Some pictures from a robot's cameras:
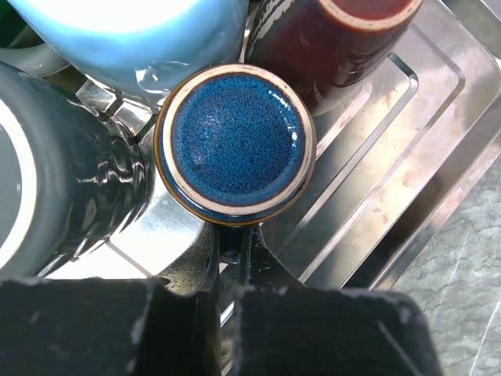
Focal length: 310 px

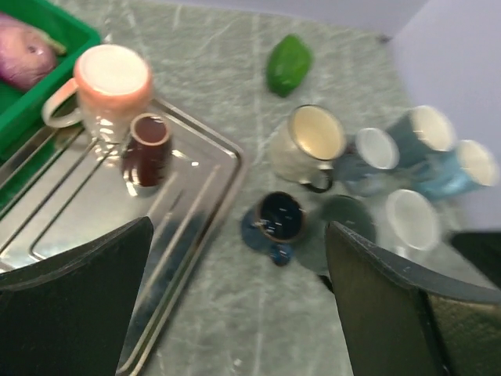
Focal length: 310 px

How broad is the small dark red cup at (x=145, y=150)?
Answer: roughly 0.05 m
